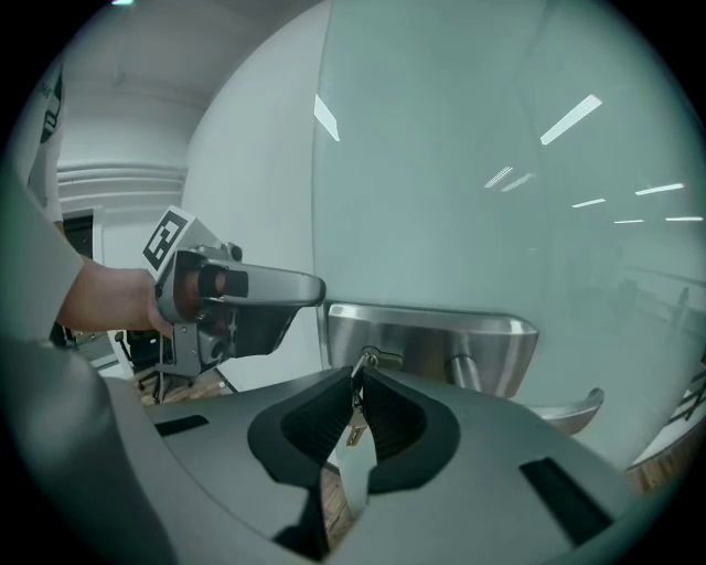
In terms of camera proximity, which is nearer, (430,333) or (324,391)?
(324,391)

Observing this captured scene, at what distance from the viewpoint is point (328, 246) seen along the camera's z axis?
15.1cm

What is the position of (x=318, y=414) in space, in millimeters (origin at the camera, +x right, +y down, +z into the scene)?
(-17, 61, 64)

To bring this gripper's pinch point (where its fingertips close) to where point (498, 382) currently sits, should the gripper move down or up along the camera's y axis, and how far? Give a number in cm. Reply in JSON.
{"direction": "down", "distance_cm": 3.2}

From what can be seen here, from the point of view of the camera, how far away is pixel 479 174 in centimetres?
9.7

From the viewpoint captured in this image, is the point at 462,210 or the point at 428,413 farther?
the point at 462,210

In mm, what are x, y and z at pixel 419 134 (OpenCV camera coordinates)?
(55, -125, 108)

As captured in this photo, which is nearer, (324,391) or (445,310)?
(324,391)

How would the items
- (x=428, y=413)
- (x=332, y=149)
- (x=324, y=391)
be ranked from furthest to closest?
(x=332, y=149), (x=324, y=391), (x=428, y=413)

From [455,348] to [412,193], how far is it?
12.4 cm

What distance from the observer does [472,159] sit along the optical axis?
9.6cm

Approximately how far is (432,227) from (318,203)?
0.344 feet

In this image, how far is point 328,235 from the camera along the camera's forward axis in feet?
0.490

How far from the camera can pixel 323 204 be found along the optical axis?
0.146 meters

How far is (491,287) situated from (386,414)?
0.118 meters

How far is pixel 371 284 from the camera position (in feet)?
0.470

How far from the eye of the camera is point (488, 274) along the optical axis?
11.0 centimetres

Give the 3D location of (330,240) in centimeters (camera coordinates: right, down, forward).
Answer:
(-2.3, -3.9, 15.0)

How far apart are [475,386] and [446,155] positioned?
184 mm

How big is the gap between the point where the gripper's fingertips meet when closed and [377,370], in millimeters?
23

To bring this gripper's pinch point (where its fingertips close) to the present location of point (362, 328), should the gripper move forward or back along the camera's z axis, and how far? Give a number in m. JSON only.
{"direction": "forward", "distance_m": 0.028}

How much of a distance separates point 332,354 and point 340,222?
0.121 m

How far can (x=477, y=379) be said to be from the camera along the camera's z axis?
0.340ft

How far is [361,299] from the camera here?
0.148 meters

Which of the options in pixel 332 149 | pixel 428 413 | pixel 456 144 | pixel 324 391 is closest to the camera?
pixel 428 413

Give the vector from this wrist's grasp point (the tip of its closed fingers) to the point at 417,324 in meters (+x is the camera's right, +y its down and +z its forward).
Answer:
(0.055, -0.020, 0.014)

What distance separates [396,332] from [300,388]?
82 millimetres
